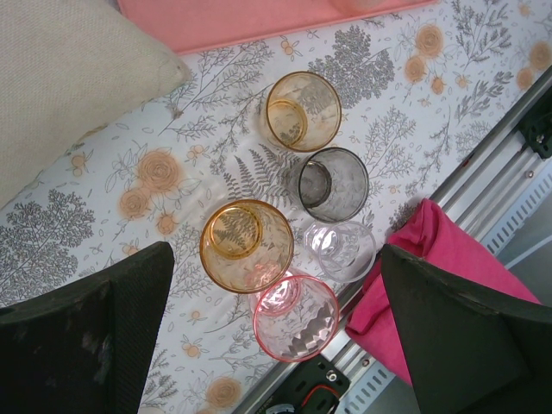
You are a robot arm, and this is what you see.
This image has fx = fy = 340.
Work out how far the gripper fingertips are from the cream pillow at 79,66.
~201 mm.

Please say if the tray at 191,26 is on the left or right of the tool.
Left.

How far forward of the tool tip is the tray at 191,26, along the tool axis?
~285 mm.

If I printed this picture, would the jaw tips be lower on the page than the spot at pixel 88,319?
No.

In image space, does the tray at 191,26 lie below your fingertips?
No.

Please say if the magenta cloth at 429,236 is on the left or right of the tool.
Right.

